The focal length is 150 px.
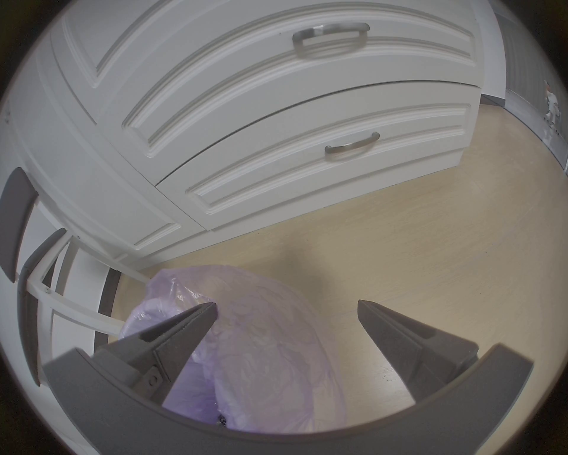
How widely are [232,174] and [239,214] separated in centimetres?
11.2

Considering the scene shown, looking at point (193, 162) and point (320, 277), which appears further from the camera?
point (320, 277)

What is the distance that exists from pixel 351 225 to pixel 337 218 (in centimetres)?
4.1

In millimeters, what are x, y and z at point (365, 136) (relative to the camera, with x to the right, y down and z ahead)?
(150, -168, 237)

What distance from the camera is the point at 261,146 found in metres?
0.24

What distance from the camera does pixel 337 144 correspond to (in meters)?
0.25

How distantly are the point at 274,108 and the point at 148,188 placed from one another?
11.95 inches

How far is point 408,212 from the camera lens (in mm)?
302

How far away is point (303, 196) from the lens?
355 mm

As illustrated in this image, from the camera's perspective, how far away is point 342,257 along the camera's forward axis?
313mm

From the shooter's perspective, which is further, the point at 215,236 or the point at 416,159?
the point at 215,236

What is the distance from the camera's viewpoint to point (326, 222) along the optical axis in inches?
14.74

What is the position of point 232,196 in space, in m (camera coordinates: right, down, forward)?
(-0.114, -0.069, 0.323)

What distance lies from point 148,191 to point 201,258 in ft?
0.91

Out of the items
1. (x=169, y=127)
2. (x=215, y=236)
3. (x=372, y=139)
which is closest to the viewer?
(x=169, y=127)

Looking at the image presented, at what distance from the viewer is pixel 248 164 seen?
0.27 meters

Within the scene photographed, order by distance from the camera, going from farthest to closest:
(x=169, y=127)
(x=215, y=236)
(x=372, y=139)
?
(x=215, y=236), (x=372, y=139), (x=169, y=127)

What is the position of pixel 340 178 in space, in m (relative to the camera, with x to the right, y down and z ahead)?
(0.121, -0.107, 0.313)

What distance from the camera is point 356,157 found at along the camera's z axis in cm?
27.4

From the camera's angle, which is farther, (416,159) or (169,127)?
(416,159)

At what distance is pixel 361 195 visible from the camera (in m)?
0.37

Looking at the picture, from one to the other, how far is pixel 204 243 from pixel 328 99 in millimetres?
491

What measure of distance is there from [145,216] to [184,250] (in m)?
0.20
